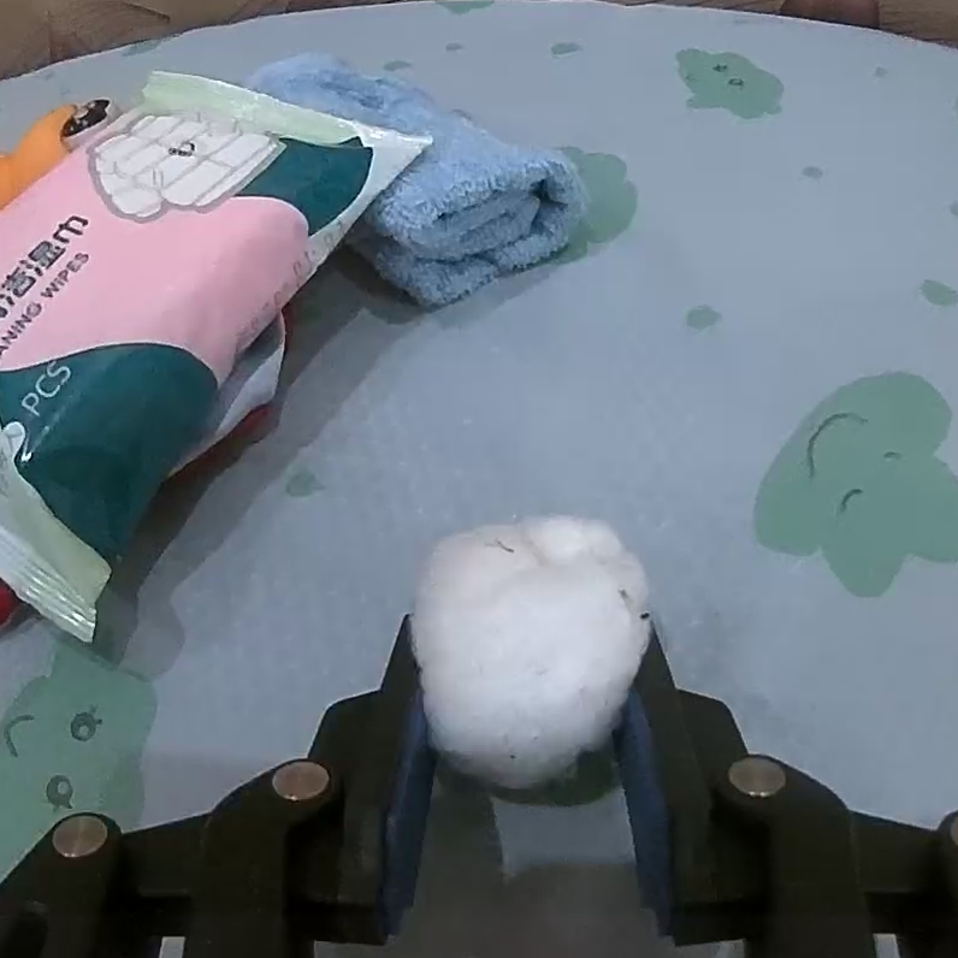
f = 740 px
Rotate the picture 90 degrees clockwise. Does the wipes packet at pixel (64, 359) end up below or above the white cotton ball?
Answer:
above
If something is placed just right of the wipes packet at pixel (64, 359) in the picture, is it on the side of the wipes packet at pixel (64, 359) that faces the white cotton ball?
Answer:
yes
With y measured upward from the image's bottom edge, is the y of the wipes packet at pixel (64, 359) greater than the y of the white cotton ball?
Answer:
yes
With y measured upward from the image's bottom edge, is the y of the white cotton ball greater than the y of the wipes packet at pixel (64, 359)?
Answer:
no
